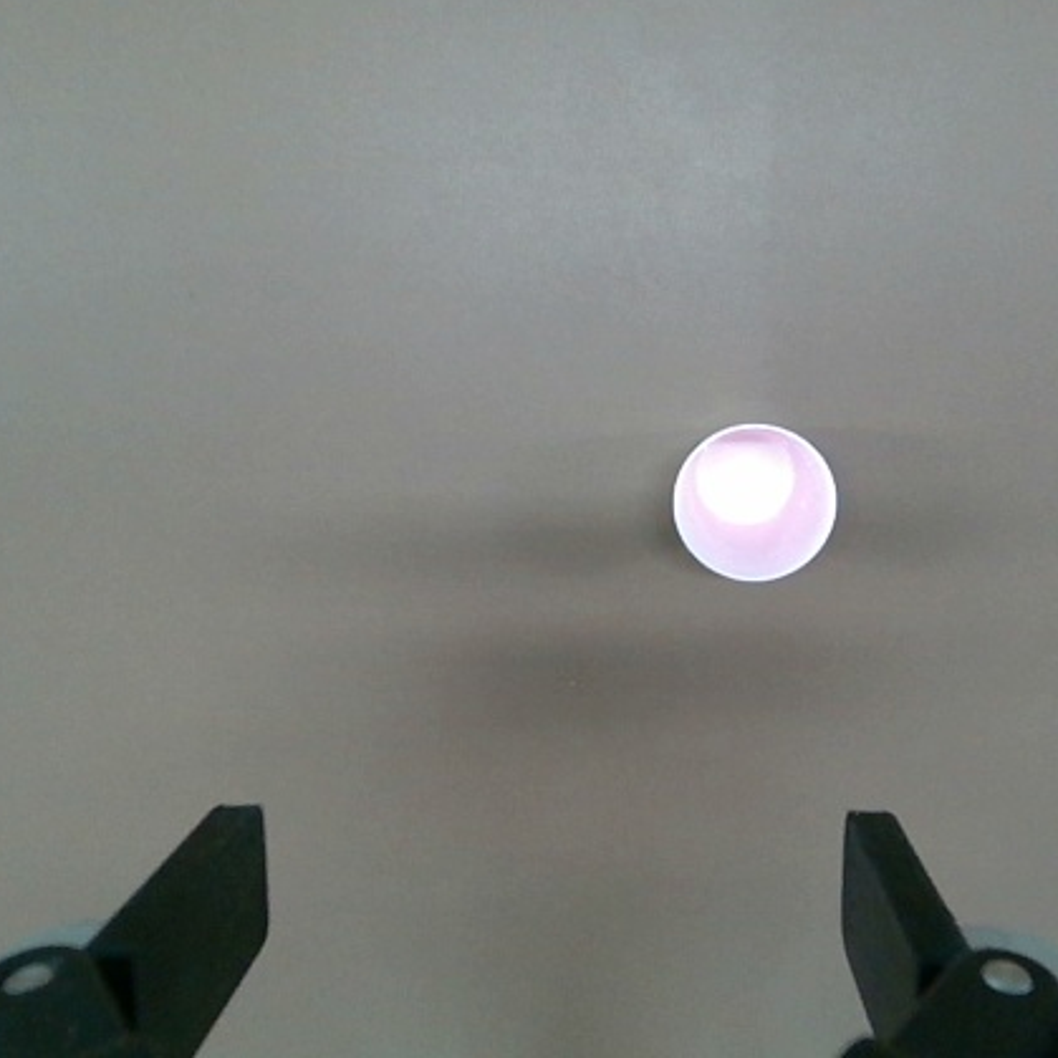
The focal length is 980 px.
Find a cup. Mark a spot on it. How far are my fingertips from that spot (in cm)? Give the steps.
Where the fingertips would meet: at (560, 833), depth ≈ 16.4 cm
Cup: at (756, 501), depth ≈ 54.0 cm
Ahead = object depth - fingertip depth = 54.0 - 16.4 = 37.6 cm
Right of the fingertips ≈ 8.4 cm
Down from the fingertips ≈ -4.1 cm
Distance = sqrt(ahead^2 + right^2 + down^2) = sqrt(37.6^2 + 8.4^2 + (-4.1)^2) = 38.7 cm
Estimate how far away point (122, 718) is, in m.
0.577
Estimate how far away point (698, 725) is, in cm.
56.8
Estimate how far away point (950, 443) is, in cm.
54.0
